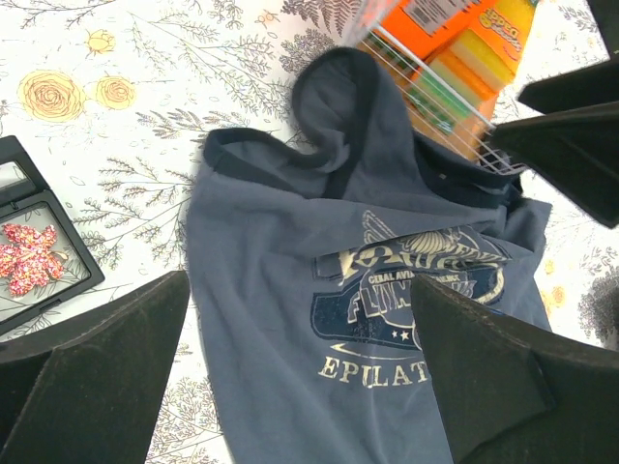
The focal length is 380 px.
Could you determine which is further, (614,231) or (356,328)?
(614,231)

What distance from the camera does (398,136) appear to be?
13.17 inches

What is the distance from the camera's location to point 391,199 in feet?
1.118

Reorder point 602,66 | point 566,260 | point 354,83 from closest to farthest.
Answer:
point 602,66, point 354,83, point 566,260

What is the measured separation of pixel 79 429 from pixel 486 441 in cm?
9.1

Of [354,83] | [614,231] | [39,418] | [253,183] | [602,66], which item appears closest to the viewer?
[39,418]

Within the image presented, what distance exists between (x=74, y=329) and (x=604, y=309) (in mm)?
638

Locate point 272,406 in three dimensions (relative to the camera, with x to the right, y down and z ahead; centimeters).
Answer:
(-2.3, 13.3, 29.4)

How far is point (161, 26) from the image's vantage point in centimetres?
29.8

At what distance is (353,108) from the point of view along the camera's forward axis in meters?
0.341

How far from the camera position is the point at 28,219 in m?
0.239

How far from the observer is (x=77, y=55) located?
269mm

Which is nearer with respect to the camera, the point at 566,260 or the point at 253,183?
the point at 253,183

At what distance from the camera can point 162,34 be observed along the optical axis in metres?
0.298

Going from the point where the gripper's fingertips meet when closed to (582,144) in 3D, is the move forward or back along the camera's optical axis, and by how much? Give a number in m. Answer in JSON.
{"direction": "forward", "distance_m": 0.038}

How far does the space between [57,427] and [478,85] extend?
37.7 cm

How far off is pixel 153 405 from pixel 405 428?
0.891 feet

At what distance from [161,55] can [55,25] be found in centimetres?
7.1

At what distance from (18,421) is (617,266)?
69.9cm

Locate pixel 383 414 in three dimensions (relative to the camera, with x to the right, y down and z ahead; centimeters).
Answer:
(6.9, 15.2, 32.0)

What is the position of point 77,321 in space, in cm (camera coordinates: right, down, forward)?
(-5.6, 2.2, 9.5)

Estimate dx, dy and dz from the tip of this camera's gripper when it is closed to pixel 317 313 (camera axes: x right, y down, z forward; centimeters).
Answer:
(1.4, 4.6, 16.1)

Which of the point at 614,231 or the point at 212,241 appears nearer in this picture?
the point at 212,241

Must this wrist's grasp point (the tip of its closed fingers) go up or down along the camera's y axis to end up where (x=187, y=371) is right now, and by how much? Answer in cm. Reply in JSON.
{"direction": "down", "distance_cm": 8.1}

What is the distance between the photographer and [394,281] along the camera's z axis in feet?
1.124

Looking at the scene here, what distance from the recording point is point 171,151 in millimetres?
289

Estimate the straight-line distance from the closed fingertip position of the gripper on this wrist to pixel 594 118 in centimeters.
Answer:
15.8
